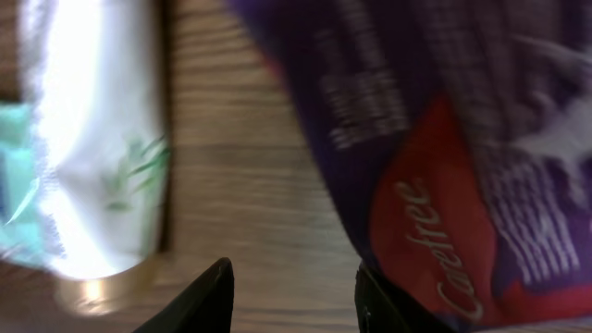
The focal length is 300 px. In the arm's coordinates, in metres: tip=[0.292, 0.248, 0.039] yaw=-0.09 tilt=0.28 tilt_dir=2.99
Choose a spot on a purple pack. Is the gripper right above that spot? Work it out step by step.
Purple pack: at (438, 86)
Going straight down, the gripper lands at: (322, 200)
Gap right in the picture: about 0.039 m
Gap up in the picture: about 0.054 m
Picture right, in the arm's axes = (cos(yaw), sin(yaw)) = (cos(-0.09), sin(-0.09)) = (0.996, -0.090)
Picture up, in the arm's axes = (-sin(yaw), cos(yaw)) = (0.090, 0.996)
Move = gap right * picture right + gap up * picture up = 0.039 * (0.996, -0.090) + 0.054 * (0.090, 0.996) = (0.044, 0.050) m
Target = tip + move = (0.292, 0.248) + (0.044, 0.050) = (0.336, 0.298) m
Distance to move = sqrt(0.044^2 + 0.050^2) = 0.067 m
Lined up (within 0.02 m)? 0.067 >= 0.02, so no
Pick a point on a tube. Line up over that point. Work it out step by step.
Tube: at (91, 38)
Going straight down, the gripper lands at: (322, 200)
Gap right in the picture: about -0.074 m
Gap up in the picture: about 0.069 m
Picture right, in the arm's axes = (cos(yaw), sin(yaw)) = (cos(-0.09), sin(-0.09)) = (0.996, -0.090)
Picture up, in the arm's axes = (-sin(yaw), cos(yaw)) = (0.090, 0.996)
Move = gap right * picture right + gap up * picture up = -0.074 * (0.996, -0.090) + 0.069 * (0.090, 0.996) = (-0.067, 0.075) m
Target = tip + move = (0.292, 0.248) + (-0.067, 0.075) = (0.225, 0.323) m
Distance to move = sqrt((-0.067)^2 + 0.075^2) = 0.101 m
Lined up already (within 0.02 m)? 0.101 >= 0.02, so no
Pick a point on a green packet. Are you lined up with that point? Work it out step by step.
Green packet: at (21, 244)
Going straight down, the gripper lands at: (322, 200)
Gap right in the picture: about -0.170 m
Gap up in the picture: about -0.041 m
Picture right, in the arm's axes = (cos(yaw), sin(yaw)) = (cos(-0.09), sin(-0.09)) = (0.996, -0.090)
Picture up, in the arm's axes = (-sin(yaw), cos(yaw)) = (0.090, 0.996)
Move = gap right * picture right + gap up * picture up = -0.170 * (0.996, -0.090) + (-0.041) * (0.090, 0.996) = (-0.173, -0.026) m
Target = tip + move = (0.292, 0.248) + (-0.173, -0.026) = (0.119, 0.222) m
Distance to move = sqrt((-0.173)^2 + (-0.026)^2) = 0.175 m
Lined up (within 0.02 m)? 0.175 >= 0.02, so no
